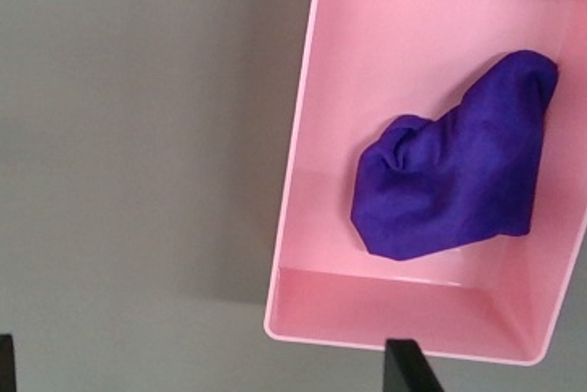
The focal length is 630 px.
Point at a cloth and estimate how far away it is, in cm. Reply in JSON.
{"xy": [456, 170], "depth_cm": 53.6}
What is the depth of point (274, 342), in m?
0.649
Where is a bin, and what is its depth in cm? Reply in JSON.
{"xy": [406, 318], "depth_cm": 56.7}
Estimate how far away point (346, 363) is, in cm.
65.6
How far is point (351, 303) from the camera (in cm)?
58.0
